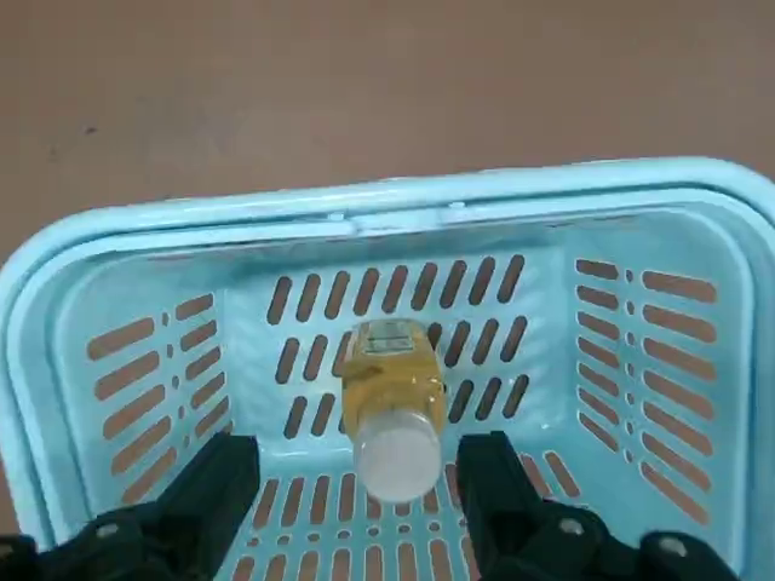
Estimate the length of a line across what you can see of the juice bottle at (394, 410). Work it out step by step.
Real size ≈ 5.7 cm
Endpoints: (341, 412), (445, 410)
Size in pixels = √((445 - 341)² + (412 - 410)²) = 104 px
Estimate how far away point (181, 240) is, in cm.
17.1
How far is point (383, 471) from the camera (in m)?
0.20
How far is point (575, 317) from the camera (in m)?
0.34
